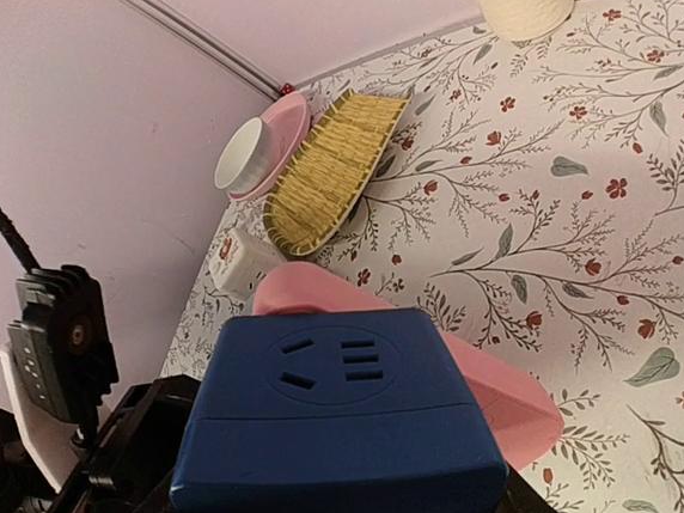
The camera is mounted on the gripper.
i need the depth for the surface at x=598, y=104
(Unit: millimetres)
266mm
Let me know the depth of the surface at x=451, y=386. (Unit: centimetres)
7.9cm
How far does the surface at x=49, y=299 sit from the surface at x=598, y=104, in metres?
0.365m
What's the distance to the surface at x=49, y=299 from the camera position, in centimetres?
11.0cm
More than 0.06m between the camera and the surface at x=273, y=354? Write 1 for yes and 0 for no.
1
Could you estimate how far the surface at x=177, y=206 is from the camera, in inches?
27.7in
